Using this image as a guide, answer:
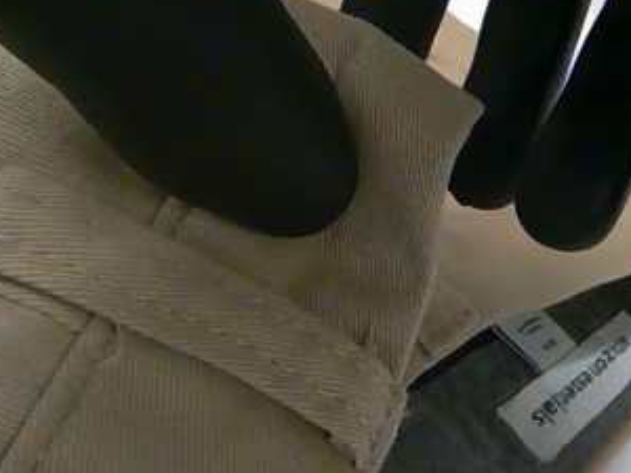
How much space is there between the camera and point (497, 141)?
14.1 cm

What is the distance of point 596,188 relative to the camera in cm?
12.2

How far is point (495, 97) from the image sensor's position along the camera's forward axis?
14.1 cm

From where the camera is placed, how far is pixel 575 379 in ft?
0.68

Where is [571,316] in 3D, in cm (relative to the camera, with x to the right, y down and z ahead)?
(7.2, 2.2, 22.5)

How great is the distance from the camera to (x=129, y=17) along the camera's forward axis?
71 mm

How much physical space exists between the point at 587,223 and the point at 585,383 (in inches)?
3.79

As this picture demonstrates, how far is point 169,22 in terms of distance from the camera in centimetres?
7.3

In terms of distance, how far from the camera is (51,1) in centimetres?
6.9

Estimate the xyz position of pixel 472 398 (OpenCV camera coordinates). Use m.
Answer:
(0.037, 0.038, 0.192)

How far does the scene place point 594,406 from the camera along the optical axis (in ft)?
0.66

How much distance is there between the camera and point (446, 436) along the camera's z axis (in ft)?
0.60

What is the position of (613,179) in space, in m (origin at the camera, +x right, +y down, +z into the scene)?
(0.045, -0.009, 0.122)
